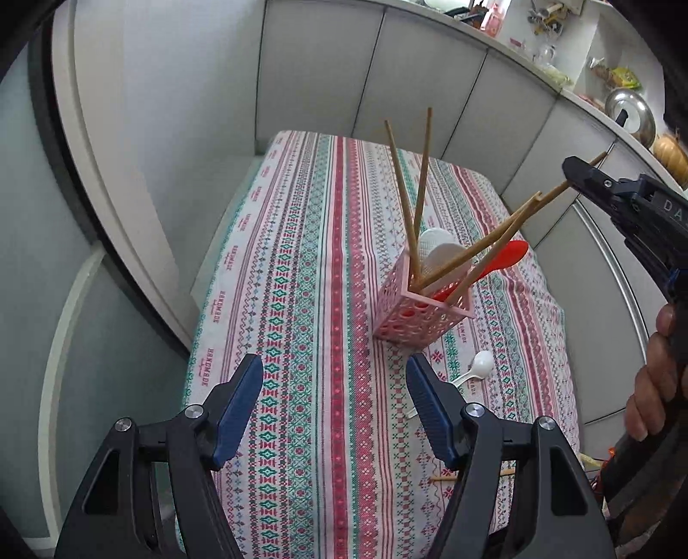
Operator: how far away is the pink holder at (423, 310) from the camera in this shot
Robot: 0.236 meters
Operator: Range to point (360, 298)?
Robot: 0.328 meters
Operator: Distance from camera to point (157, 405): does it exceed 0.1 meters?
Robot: Yes
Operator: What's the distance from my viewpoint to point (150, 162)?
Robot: 0.330 meters
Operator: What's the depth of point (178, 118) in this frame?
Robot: 0.366 meters
